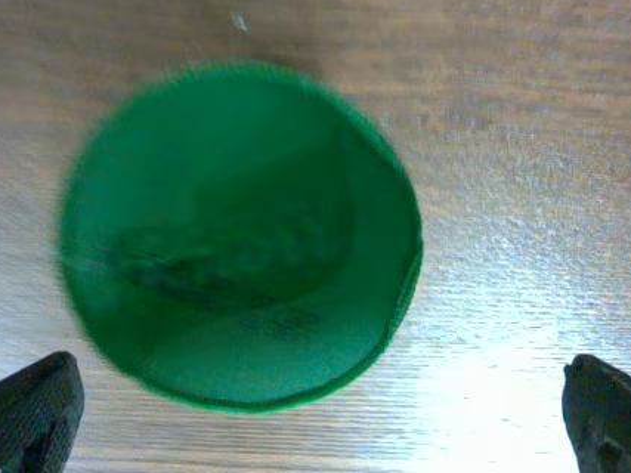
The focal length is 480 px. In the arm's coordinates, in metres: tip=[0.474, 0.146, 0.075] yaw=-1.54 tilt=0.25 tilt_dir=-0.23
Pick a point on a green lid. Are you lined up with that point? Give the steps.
Green lid: at (241, 244)
Spot straight below the gripper: (316, 380)
Offset right in the picture ≈ -0.014 m
Offset up in the picture ≈ 0.027 m
Picture right, in the arm's axes = (cos(yaw), sin(yaw)) = (cos(-1.54), sin(-1.54)) = (0.031, -1.000)
Picture up, in the arm's axes = (-sin(yaw), cos(yaw)) = (1.000, 0.031)
Move = offset right * picture right + offset up * picture up = -0.014 * (0.031, -1.000) + 0.027 * (1.000, 0.031) = (0.027, 0.015) m
Goal = tip + move = (0.474, 0.146) + (0.027, 0.015) = (0.501, 0.161) m
Length of the move = sqrt(0.027^2 + 0.015^2) = 0.031 m
Lined up (within 0.02 m)? 0.031 >= 0.02, so no
